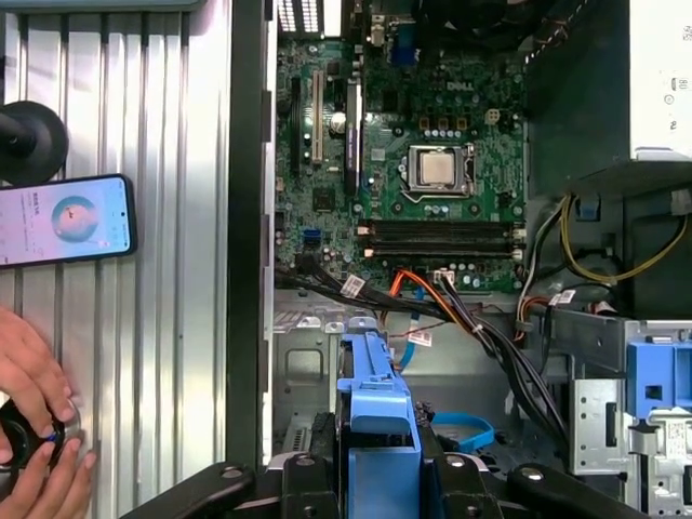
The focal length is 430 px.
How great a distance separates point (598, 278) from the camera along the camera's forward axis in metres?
0.375

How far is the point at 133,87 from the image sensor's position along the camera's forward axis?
0.426 meters

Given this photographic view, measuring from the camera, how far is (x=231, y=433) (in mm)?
251

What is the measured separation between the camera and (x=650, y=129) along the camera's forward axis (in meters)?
0.278

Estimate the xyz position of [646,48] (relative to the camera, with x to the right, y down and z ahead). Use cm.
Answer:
(19.8, -14.3, 27.9)

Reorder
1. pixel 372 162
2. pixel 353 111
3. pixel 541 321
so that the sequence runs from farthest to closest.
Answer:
pixel 372 162, pixel 541 321, pixel 353 111

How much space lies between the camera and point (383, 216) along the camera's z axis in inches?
16.21

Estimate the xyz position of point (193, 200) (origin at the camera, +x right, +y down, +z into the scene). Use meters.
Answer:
(-0.150, -0.065, 0.425)

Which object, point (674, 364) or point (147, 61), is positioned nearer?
point (674, 364)

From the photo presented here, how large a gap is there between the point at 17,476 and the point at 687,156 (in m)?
0.585

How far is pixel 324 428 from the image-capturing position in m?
0.139

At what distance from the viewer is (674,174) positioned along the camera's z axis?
312 millimetres

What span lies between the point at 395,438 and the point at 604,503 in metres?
0.054

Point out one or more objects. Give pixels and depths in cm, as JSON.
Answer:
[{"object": "blue carrier", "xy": [375, 416], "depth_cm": 12.1}, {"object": "phone", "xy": [66, 218], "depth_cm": 41.0}]

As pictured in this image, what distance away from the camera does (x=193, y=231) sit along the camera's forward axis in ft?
1.393

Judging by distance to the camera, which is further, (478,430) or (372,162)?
(372,162)

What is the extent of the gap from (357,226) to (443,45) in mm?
172

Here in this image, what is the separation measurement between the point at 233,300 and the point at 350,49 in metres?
0.291
